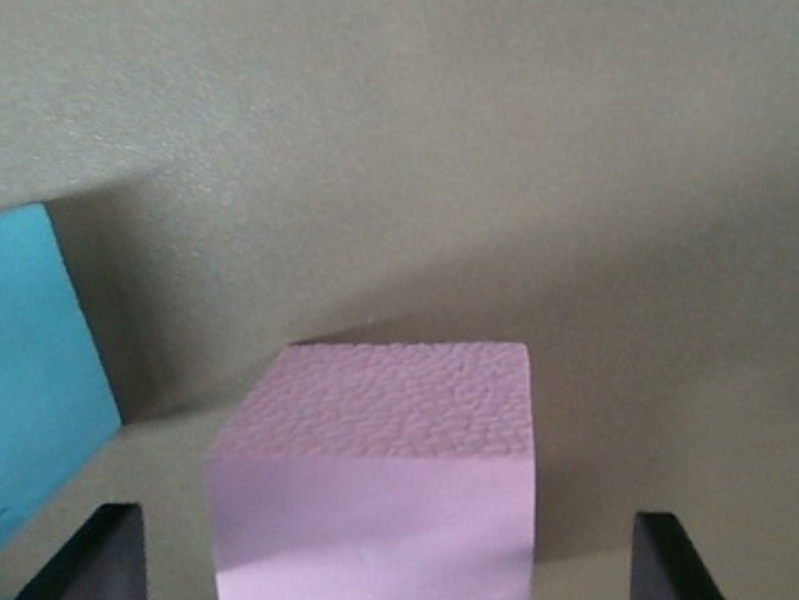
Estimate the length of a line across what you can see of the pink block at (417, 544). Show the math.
Actual size ≈ 5.8 cm
Edges: (215, 544), (532, 544)
Apparent size = 532 − 215 = 317 px
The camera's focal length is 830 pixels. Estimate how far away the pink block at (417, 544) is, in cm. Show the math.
Depth = focal length × actual size / apparent size = 830 × 5.8 / 317 = 15.2 cm
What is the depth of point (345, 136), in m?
0.19
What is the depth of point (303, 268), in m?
0.20
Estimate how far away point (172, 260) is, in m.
0.20
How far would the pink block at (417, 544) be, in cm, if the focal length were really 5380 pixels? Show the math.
Depth = focal length × actual size / apparent size = 5380 × 5.8 / 317 = 98.4 cm
